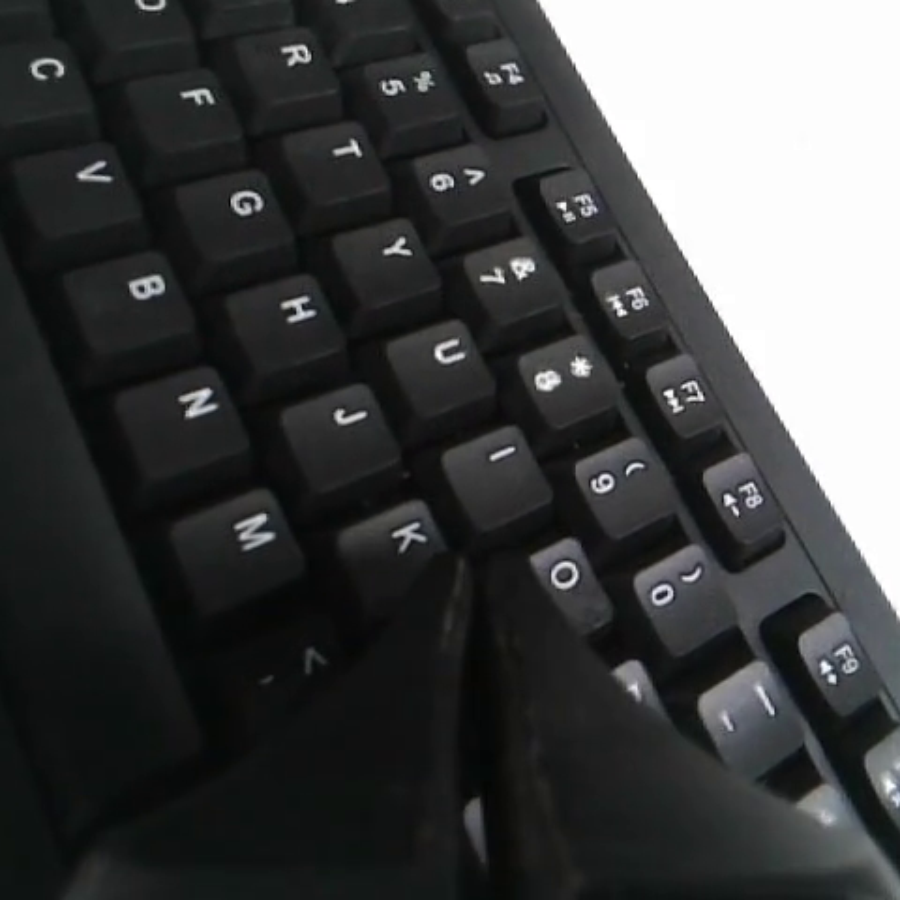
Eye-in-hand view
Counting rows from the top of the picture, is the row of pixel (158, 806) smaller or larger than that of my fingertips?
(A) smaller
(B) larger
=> B
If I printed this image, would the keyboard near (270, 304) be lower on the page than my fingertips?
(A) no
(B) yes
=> A
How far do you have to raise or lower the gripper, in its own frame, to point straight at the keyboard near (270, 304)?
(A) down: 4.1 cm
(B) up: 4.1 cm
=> B
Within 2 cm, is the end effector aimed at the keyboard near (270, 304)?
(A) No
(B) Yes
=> A
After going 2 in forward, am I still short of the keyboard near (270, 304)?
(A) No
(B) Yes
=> A
